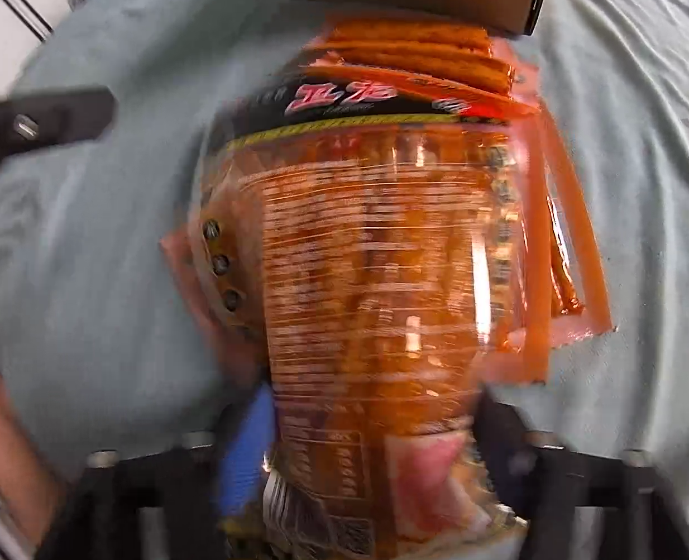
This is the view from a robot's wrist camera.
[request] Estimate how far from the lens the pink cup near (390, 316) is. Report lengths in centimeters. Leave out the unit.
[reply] no pink cup in this image
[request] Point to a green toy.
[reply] not found
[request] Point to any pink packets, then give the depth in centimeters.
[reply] (437, 52), 10.9 cm
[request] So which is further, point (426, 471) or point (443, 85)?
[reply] point (443, 85)
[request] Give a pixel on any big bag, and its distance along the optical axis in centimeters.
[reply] (387, 253), 8.5 cm
